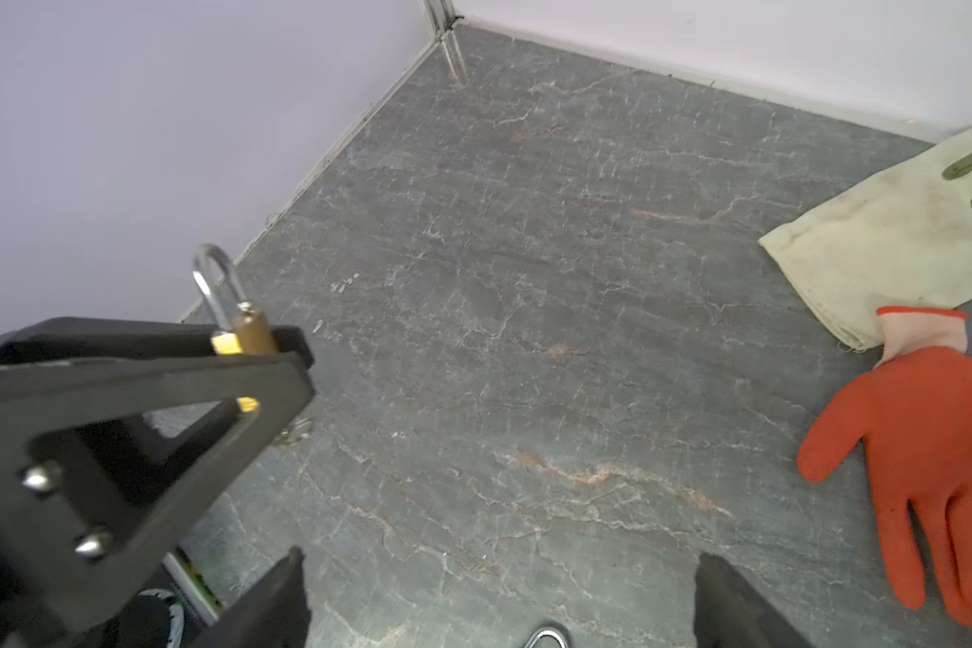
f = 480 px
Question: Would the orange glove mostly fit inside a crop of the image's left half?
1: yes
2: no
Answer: 2

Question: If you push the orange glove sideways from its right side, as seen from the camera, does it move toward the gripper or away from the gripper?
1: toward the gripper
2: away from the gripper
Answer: 1

